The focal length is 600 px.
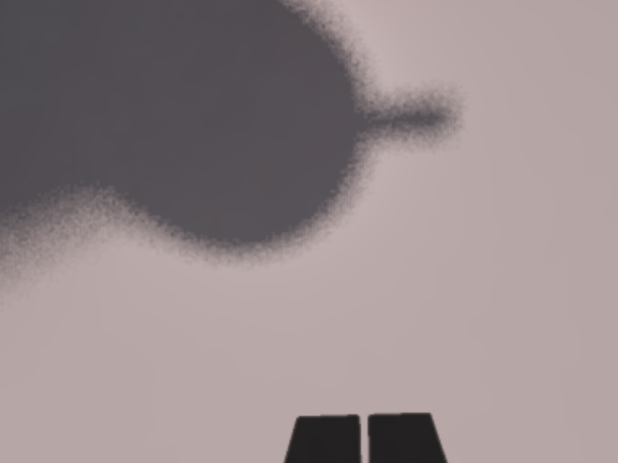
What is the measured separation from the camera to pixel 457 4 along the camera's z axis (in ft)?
0.63

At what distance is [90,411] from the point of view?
0.23 meters

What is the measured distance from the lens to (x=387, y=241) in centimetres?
21.7

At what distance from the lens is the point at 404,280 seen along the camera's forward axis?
0.22m

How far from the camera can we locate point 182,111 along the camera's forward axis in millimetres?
195
